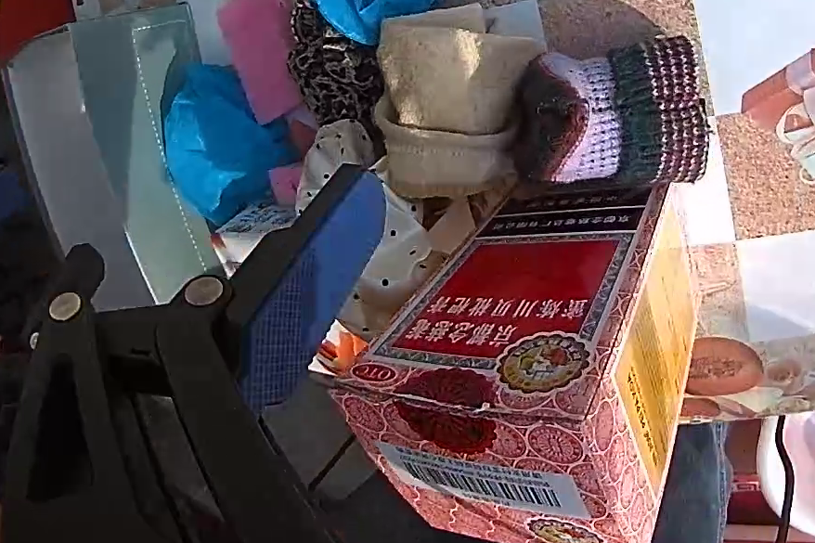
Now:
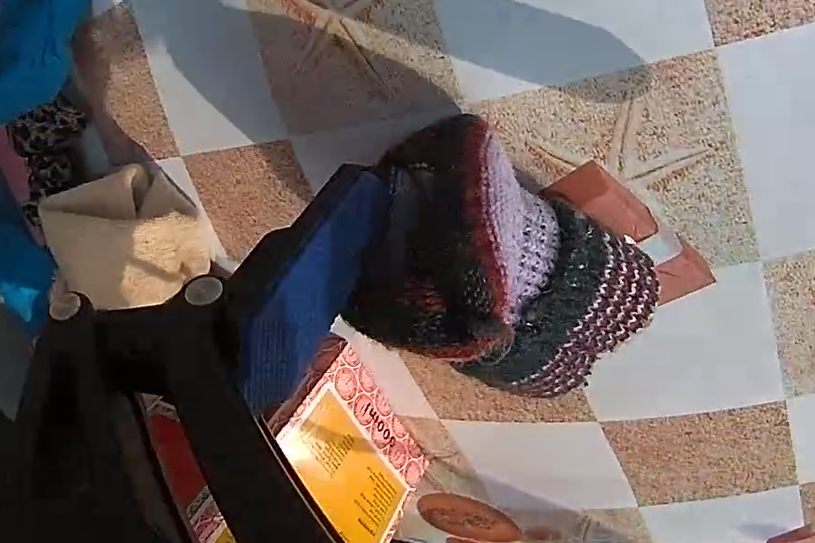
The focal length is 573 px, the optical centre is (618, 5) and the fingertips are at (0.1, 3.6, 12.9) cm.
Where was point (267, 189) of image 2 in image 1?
[663, 8]
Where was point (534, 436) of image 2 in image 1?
[811, 247]
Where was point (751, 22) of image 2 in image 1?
out of view
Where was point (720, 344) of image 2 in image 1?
out of view
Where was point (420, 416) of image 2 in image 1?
[715, 242]
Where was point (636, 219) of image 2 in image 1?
out of view
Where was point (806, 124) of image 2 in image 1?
out of view
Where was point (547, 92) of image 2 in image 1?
out of view
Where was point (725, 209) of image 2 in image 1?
out of view
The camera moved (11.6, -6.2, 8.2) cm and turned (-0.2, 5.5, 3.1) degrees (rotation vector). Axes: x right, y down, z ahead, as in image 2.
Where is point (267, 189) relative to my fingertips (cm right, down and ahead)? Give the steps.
In image 1: (663, 8)
Lens distortion: too large to triangulate
Estimated depth ≈ 17.5 cm
Right of the camera ≈ -13.0 cm
Down from the camera ≈ 6.8 cm
From the fingertips = (right, down, depth) - fingertips = (-13.0, 6.8, 17.5) - (0.1, 3.6, 12.9) = (-13.1, 3.2, 4.6) cm
Is that point where the fingertips would close? no
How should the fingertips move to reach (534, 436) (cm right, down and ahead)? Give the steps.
In image 1: (811, 247)
Lens distortion: too large to triangulate
Estimated depth ≈ 18.5 cm
Right of the camera ≈ -3.5 cm
Down from the camera ≈ 17.8 cm
From the fingertips = (right, down, depth) - fingertips = (-3.5, 17.8, 18.5) - (0.1, 3.6, 12.9) = (-3.6, 14.2, 5.6) cm
Is that point where the fingertips would close? no
